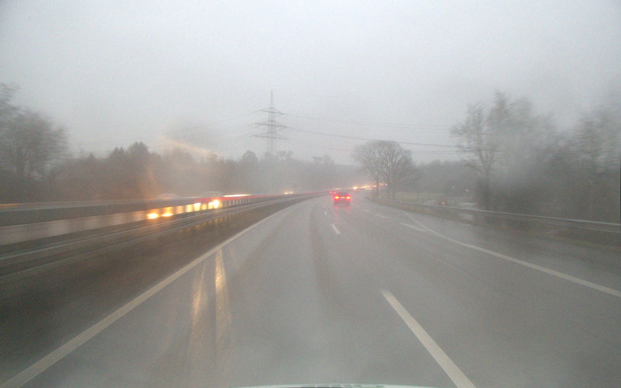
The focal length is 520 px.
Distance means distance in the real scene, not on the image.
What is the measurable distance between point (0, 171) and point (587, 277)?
3759 cm

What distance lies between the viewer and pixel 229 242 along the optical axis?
1570 cm

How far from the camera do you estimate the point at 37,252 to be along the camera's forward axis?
266 inches

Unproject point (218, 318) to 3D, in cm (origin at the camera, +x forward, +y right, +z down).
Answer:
(635, -118, 149)

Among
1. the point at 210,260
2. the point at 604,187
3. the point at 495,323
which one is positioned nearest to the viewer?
the point at 495,323

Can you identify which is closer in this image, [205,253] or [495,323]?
[495,323]

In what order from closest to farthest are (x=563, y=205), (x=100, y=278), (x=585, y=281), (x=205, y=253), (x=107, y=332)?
(x=107, y=332), (x=100, y=278), (x=585, y=281), (x=205, y=253), (x=563, y=205)

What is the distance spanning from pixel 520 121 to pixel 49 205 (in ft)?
92.9

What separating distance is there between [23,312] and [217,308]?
230cm

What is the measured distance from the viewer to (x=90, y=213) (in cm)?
864

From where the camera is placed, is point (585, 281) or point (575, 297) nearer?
point (575, 297)

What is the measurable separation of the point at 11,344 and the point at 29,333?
300 millimetres

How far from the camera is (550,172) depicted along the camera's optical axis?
3101 centimetres

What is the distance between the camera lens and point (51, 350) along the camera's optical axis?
507cm

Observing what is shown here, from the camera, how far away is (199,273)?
1012 cm

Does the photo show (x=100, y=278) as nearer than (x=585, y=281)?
Yes

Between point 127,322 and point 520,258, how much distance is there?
9.93 m

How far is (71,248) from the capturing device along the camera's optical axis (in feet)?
25.0

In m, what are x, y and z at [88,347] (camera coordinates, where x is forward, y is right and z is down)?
(5.29, -2.30, 1.51)

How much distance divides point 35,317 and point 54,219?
65.0 inches

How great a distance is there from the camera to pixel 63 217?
25.4ft

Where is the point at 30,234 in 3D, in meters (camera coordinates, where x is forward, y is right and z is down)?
(7.55, -4.12, 0.60)

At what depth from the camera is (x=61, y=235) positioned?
9.13 m
